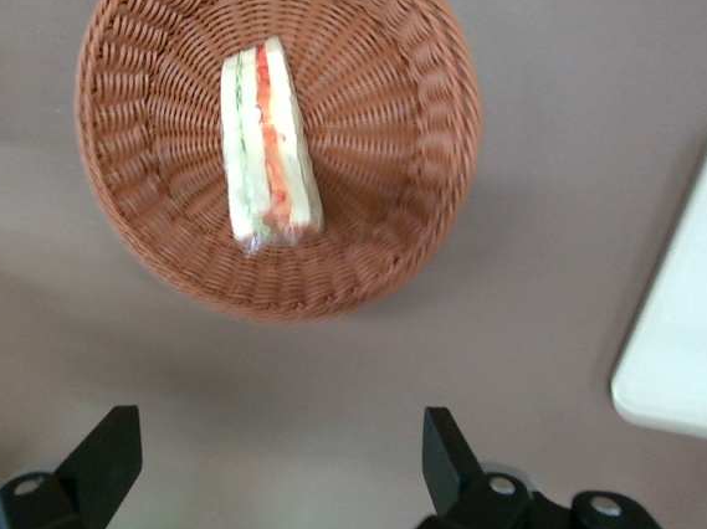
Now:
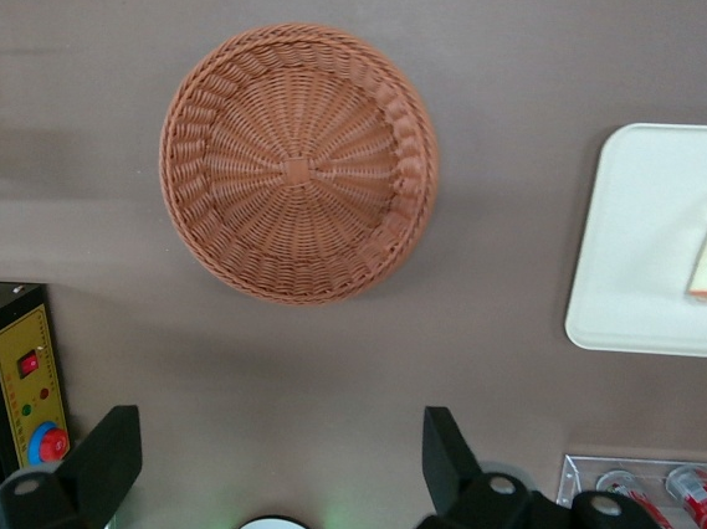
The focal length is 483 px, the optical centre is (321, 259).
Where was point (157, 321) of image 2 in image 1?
[74, 313]
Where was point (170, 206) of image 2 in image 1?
[89, 163]
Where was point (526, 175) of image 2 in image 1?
[594, 176]
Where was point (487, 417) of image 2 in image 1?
hidden
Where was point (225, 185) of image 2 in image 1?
[174, 142]
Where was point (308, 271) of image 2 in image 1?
[278, 272]
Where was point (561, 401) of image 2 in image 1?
[587, 475]
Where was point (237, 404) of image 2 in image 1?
[173, 428]
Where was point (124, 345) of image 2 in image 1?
[31, 339]
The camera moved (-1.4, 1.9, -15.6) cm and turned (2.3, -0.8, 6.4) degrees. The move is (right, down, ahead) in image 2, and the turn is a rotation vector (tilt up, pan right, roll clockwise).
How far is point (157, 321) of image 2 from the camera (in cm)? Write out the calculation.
In image 1: (74, 313)
Lens distortion: small
Corrected for the turn = (74, 313) rotated by (-2.3, 0.8, -6.4) degrees = (89, 359)
Parallax in x = 89 - 157 = -68 px
Pixels from centre = 89 - 321 = -232 px
Depth = (focal length * move right - pixels from centre * move ahead) / parallax = (483 * (-1.4) - (-232) * (-15.6)) / (-68) = (-676.2 - 3619.2) / (-68) = -4295.4 / (-68) = 63.2 cm
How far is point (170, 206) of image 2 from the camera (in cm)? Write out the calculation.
In image 1: (89, 163)
Lens distortion: small
Corrected for the turn = (89, 163) rotated by (-2.3, 0.8, -6.4) degrees = (91, 209)
Parallax in x = 91 - 170 = -79 px
Pixels from centre = 91 - 321 = -230 px
Depth = (focal length * move right - pixels from centre * move ahead) / parallax = (483 * (-1.4) - (-230) * (-15.6)) / (-79) = (-676.2 - 3588) / (-79) = -4264.2 / (-79) = 54.0 cm
